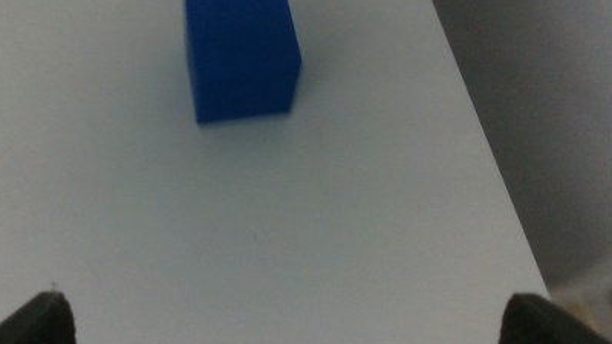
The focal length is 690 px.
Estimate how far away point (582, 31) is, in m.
0.47
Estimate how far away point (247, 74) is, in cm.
32.0
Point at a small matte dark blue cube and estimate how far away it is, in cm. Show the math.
Location: (240, 38)
Edge pixels: (189, 58), (297, 46)
Span in the image = sqrt((297 - 189)^2 + (58 - 46)^2) = 109 px
Physical span: about 5.0 cm
Depth = focal length * physical span / span in the image = 690 * 5.0 / 109 = 31.7 cm
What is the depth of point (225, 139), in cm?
35.2
